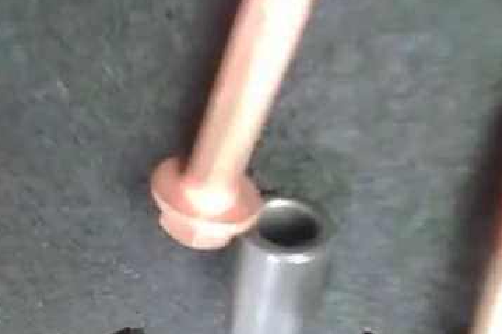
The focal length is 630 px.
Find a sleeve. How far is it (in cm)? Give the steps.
Position in the image: (277, 281)
Edge pixels: (235, 275), (322, 287)
Apparent size = √((322 − 235)² + (287 − 275)²) = 88 px
True size ≈ 1.9 cm
Distance from the camera = focal length × true size ÷ apparent size = 630 × 1.9 ÷ 88 = 13.6 cm
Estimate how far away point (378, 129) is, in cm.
11.8
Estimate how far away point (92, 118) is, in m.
0.13
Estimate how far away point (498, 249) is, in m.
0.12
